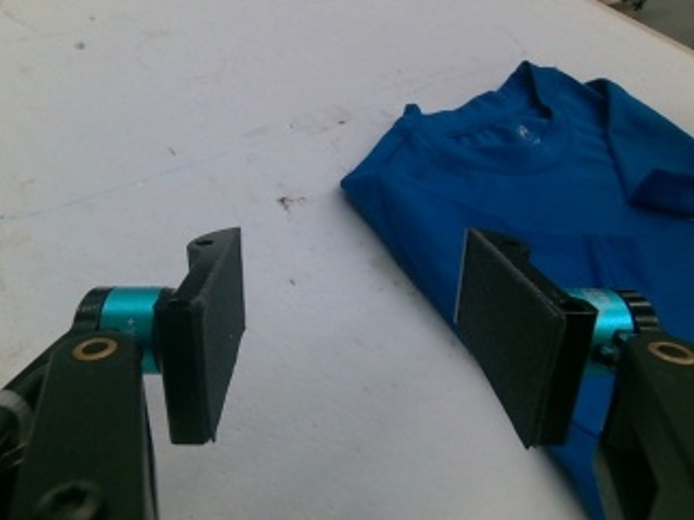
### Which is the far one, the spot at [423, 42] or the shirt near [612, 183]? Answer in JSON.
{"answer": "spot at [423, 42]"}

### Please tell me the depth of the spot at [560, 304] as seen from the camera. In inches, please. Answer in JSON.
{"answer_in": 3.1}

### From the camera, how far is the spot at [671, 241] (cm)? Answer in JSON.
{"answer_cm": 26.5}

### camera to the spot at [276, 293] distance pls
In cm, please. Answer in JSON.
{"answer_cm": 17.7}

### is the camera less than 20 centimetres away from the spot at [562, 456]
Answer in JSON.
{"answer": true}

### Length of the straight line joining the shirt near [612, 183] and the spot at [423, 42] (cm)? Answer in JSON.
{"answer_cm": 16.9}

